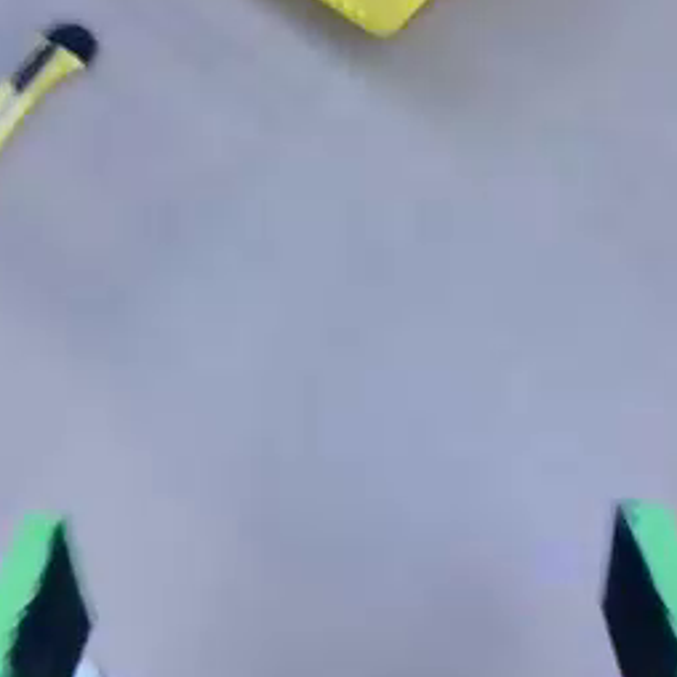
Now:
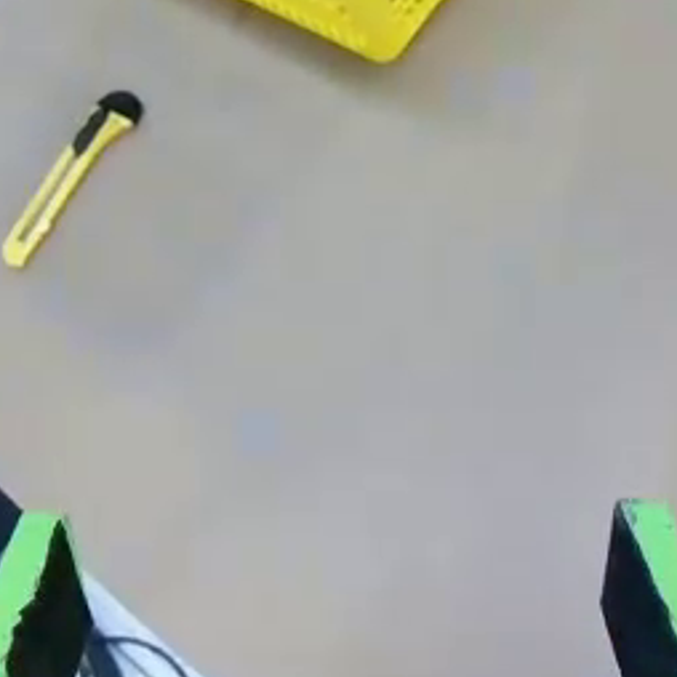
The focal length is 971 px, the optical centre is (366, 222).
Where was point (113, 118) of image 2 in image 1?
[61, 54]
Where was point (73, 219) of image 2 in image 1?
[6, 169]
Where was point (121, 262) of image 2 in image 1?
[58, 226]
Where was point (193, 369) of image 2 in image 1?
[133, 362]
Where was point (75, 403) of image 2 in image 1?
out of view
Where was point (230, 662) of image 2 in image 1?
out of view
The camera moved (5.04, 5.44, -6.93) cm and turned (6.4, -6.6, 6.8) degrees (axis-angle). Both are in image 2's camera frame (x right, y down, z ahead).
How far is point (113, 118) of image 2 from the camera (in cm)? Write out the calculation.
Same point in image 1: (61, 54)
Lens distortion: too large to triangulate
Depth by eye ≈ 65.5 cm
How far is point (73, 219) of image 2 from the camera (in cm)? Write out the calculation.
Same point in image 1: (6, 169)
Lens distortion: too large to triangulate
Depth by eye ≈ 64.1 cm
